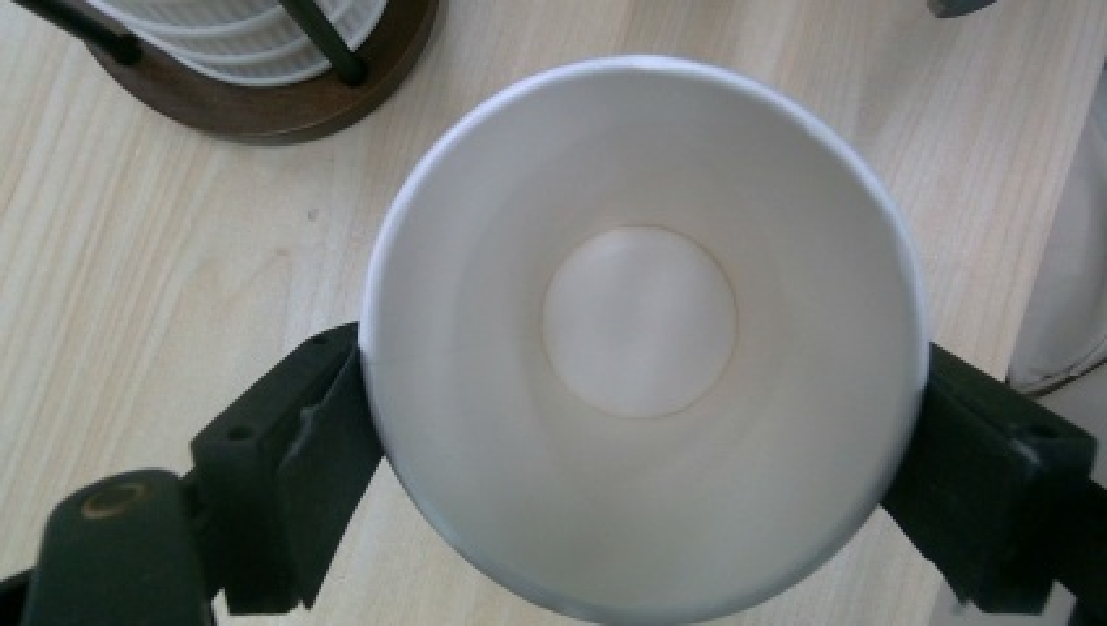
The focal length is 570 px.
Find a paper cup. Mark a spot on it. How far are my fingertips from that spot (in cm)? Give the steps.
Where the fingertips would meet: at (602, 350), depth ~ 11.4 cm
Paper cup: at (646, 353), depth ~ 12.2 cm
Ahead = object depth - fingertip depth = 12.2 - 11.4 = 0.8 cm
Right of the fingertips ~ 1.0 cm
Down from the fingertips ~ 0.1 cm
Straight-line distance = sqrt(ahead**2 + right**2 + down**2) = sqrt(0.8**2 + 1.0**2 + 0.1**2) = 1.3 cm
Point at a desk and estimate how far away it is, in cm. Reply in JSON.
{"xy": [160, 249], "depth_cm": 17.4}
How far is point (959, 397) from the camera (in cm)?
6.9
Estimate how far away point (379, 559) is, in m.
0.179
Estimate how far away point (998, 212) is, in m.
0.188
